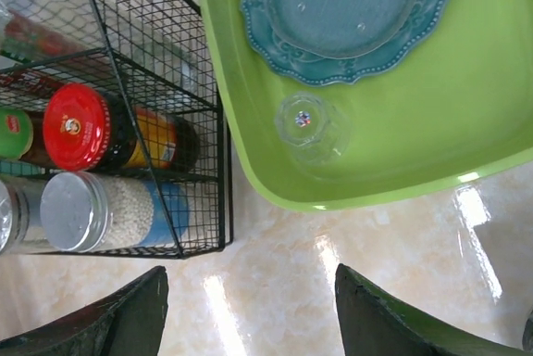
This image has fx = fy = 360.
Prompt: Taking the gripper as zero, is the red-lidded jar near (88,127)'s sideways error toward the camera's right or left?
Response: left

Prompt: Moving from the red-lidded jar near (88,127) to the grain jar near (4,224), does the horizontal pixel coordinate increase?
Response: no

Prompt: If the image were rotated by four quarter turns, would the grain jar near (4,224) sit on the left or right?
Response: left

